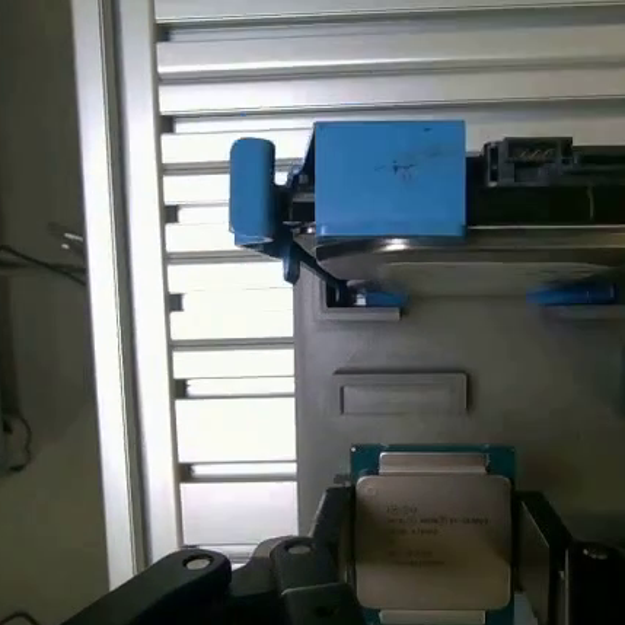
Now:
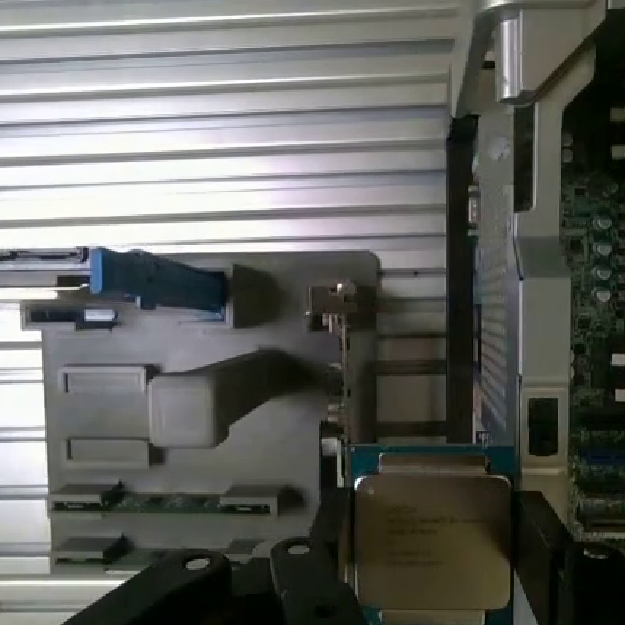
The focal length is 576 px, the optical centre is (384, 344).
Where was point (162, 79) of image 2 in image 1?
out of view
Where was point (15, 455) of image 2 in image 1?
[244, 501]
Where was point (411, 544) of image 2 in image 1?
moved
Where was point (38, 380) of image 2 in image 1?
[281, 394]
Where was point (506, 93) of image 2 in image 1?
out of view
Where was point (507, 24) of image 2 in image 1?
out of view
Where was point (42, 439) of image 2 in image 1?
[285, 478]
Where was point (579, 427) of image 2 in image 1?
out of view
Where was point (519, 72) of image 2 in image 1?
out of view
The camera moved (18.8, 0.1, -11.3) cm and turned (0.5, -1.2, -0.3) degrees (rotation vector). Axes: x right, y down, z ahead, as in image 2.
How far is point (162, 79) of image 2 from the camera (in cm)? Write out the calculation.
Match in image 1: out of view, so can't triangulate
Estimated depth ≈ 36.0 cm
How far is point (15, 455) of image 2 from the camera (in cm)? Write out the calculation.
Match in image 1: (244, 501)
Lens distortion: small
Corrected for the turn = (244, 501) rotated by (-0.5, 1.2, 0.3) degrees = (256, 505)
Parallax in x = 256 − 15 = 241 px
Pixels from centre = 256 − 384 = -128 px
Depth = (focal length × move right − pixels from centre × move ahead) ÷ parallax = (576 × 18.8 − (-128) × (-11.3)) ÷ 241 = (10828.8 − 1446.4) ÷ 241 = 9382.4 ÷ 241 = 38.9 cm
